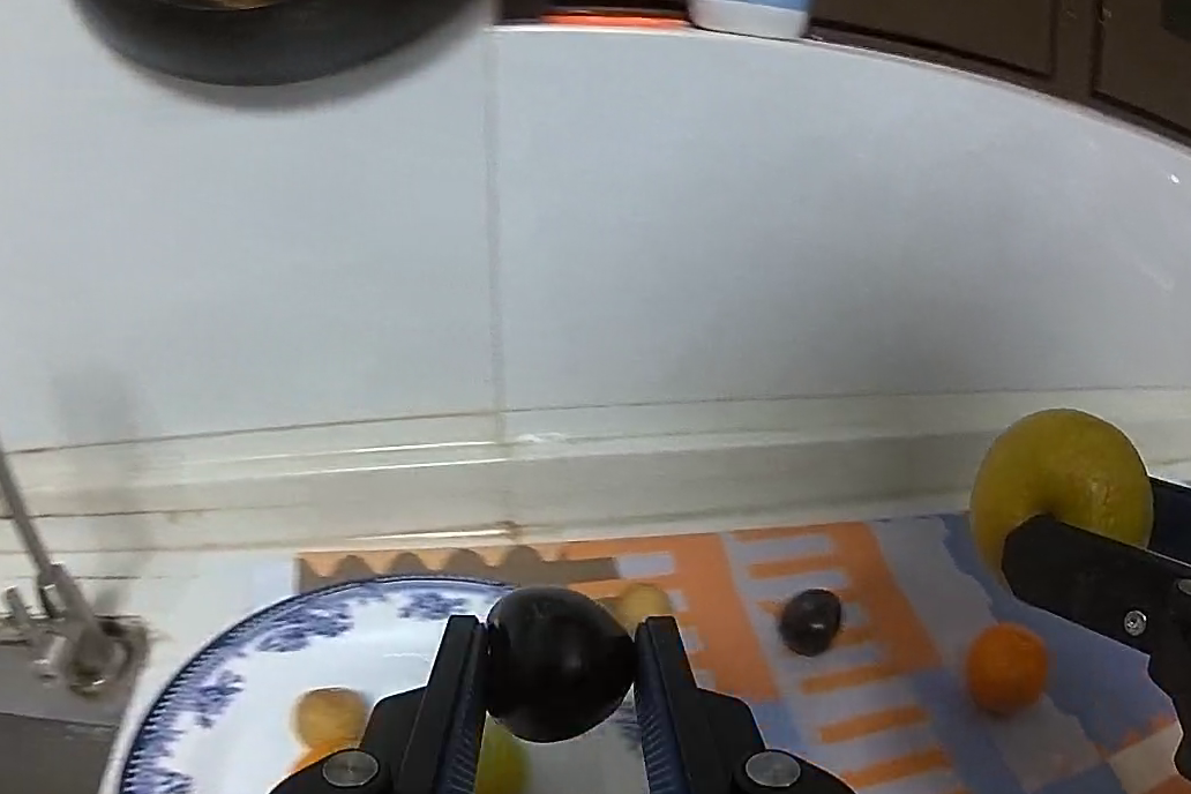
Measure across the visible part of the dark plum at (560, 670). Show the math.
True span ≈ 2.6 cm
Opposite edges: (559, 741), (563, 588)
Apparent span = √((563 − 559)² + (741 − 588)²) = 153 px
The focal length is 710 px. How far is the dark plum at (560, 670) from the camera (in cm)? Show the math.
Depth = focal length × true span / apparent span = 710 × 2.6 / 153 = 12.1 cm
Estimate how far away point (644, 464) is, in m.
0.36
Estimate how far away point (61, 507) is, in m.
0.33
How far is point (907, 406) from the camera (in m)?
0.38
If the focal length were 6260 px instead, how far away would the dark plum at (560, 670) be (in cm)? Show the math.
Depth = focal length × true span / apparent span = 6260 × 2.6 / 153 = 106.4 cm
